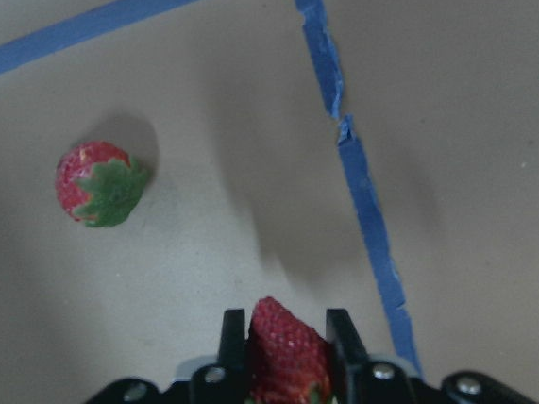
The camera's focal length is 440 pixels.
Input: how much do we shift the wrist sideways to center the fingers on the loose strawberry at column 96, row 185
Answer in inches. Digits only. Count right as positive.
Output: -2.6
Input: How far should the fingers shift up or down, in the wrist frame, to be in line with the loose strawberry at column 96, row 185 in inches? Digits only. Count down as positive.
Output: -2.2
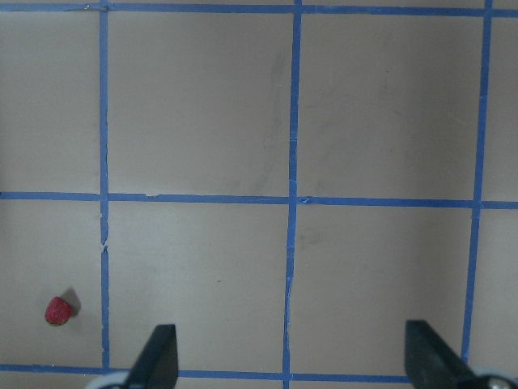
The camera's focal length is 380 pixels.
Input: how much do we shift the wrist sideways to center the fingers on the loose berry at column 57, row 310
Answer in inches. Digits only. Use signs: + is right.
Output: -10.6
